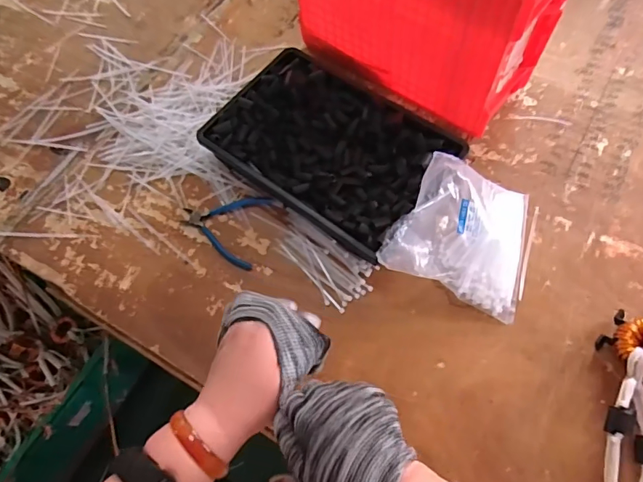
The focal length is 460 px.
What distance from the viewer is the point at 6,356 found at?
106.9cm

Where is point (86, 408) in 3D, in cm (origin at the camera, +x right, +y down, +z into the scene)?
(-55.3, 39.5, 107.9)

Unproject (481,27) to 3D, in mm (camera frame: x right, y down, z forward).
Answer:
(206, -275, 588)

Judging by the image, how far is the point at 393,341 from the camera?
2.126 feet

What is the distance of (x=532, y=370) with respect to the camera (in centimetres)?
61.9

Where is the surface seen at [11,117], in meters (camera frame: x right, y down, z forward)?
(-0.576, -0.229, 0.850)

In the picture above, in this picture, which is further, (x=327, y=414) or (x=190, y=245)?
(x=190, y=245)

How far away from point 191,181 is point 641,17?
89.6 centimetres

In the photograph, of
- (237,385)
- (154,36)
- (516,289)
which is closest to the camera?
(237,385)

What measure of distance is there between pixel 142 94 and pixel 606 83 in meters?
0.839

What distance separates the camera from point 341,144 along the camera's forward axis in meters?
0.750

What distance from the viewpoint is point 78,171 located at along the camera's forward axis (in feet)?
2.578

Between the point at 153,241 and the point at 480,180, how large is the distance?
0.519m

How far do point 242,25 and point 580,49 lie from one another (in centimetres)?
64.8

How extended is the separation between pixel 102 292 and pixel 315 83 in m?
0.479

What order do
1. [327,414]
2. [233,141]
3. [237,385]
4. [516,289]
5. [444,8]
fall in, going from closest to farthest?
[327,414] < [237,385] < [444,8] < [516,289] < [233,141]

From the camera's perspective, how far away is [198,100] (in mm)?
834

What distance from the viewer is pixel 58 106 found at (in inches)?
33.49

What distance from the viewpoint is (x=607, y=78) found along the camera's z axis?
2.690 feet

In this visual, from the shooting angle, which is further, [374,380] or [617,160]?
[617,160]

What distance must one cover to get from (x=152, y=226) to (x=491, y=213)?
21.08 inches

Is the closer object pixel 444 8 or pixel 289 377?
pixel 289 377

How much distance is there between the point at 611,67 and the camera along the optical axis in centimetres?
82.9
